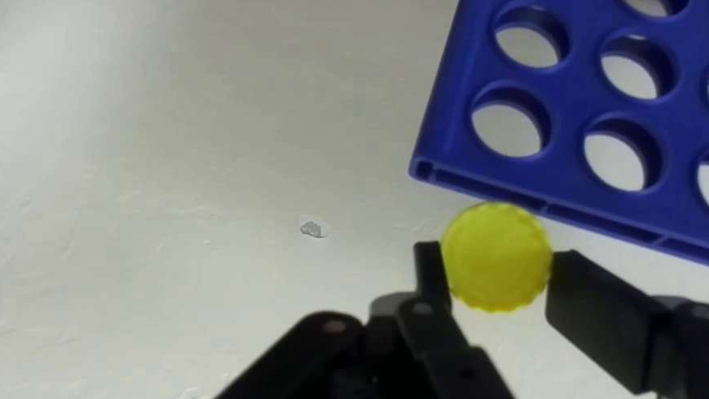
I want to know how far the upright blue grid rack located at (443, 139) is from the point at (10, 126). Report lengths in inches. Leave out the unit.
11.8
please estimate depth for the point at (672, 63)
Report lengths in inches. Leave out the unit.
7.4
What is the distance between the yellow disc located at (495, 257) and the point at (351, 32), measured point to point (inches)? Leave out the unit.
10.8
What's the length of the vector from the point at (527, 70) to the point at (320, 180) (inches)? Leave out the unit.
7.8
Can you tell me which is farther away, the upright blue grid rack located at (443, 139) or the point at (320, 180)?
point at (320, 180)
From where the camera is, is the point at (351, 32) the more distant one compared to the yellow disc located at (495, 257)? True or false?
true
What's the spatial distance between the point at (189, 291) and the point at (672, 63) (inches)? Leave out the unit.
10.4
